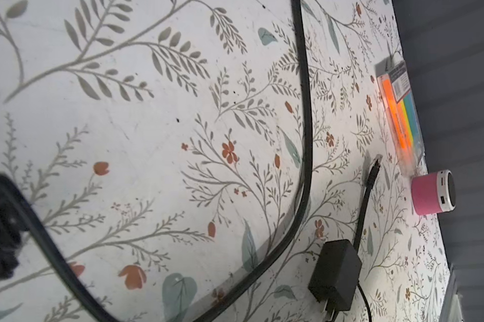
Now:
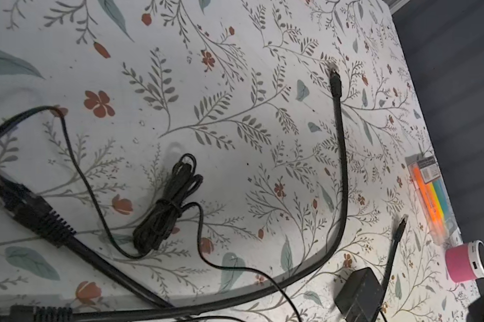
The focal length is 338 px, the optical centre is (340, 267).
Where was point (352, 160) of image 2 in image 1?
[317, 81]
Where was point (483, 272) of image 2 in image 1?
[450, 207]
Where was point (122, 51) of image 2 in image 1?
out of view
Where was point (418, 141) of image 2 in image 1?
[387, 38]
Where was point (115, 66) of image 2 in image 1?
out of view
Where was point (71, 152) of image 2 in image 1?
out of view
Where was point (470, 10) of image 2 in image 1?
out of view
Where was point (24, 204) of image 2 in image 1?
out of view
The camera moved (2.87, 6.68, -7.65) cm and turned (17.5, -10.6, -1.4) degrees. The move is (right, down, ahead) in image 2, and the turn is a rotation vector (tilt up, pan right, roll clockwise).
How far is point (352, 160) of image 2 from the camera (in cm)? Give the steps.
Match in image 1: (317, 81)
Lens distortion: small, but non-square pixels can throw off triangulation
Estimated depth ≈ 42.9 cm
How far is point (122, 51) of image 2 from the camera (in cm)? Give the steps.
Match in image 1: out of view, so can't triangulate
Estimated depth ≈ 22.4 cm
